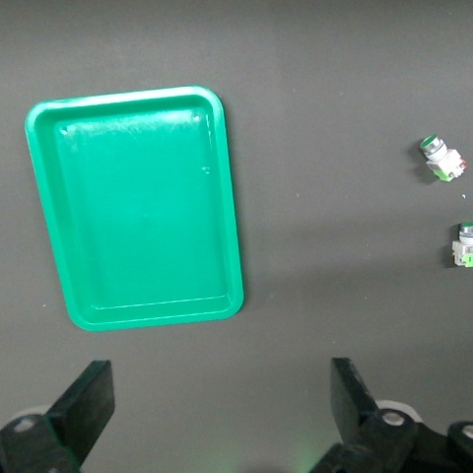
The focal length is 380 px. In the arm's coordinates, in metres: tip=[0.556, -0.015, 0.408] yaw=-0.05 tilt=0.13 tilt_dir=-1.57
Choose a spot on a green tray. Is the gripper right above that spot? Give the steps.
Green tray: at (133, 176)
Spot straight below the gripper: (238, 222)
Gap right in the image ≈ -0.150 m
Gap up in the image ≈ 0.070 m
Image right, in the arm's axes = (cos(yaw), sin(yaw)) = (cos(-0.05), sin(-0.05)) = (0.999, -0.050)
Image up, in the arm's axes = (-sin(yaw), cos(yaw)) = (0.050, 0.999)
Move = gap right · image right + gap up · image up = -0.150 · (0.999, -0.050) + 0.070 · (0.050, 0.999) = (-0.146, 0.077) m
Goal = tip + move = (0.556, -0.015) + (-0.146, 0.077) = (0.410, 0.062) m
Distance to move = √((-0.146)² + 0.077²) = 0.165 m
Lined up (within 0.02 m)? 0.165 ≥ 0.02, so no
